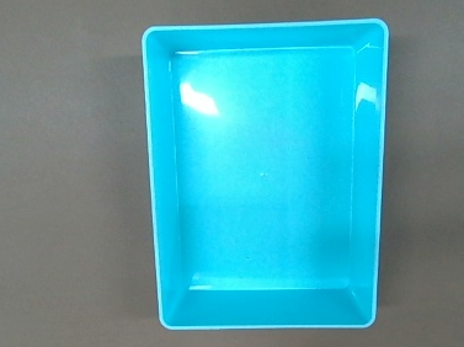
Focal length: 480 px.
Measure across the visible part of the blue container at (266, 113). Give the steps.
True size: about 32.1 cm
Edge pixels: (264, 23), (268, 327)
Size in pixels = sqrt((268 - 264)^2 + (327 - 23)^2) = 304 px
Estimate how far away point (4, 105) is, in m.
0.587
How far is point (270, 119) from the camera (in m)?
0.580
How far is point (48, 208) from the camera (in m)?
0.617
